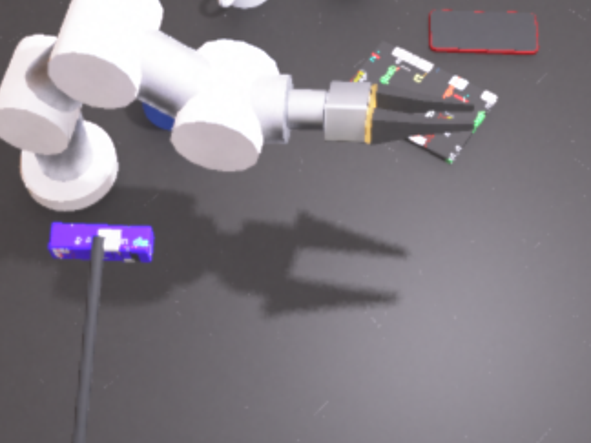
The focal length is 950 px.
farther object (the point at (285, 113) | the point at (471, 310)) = point at (471, 310)
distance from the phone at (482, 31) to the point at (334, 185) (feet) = 1.1
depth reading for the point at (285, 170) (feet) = 4.3
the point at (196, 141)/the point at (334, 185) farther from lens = point at (334, 185)
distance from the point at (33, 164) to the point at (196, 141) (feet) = 1.1
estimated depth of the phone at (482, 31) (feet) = 4.6
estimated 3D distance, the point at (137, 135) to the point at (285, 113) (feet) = 1.2
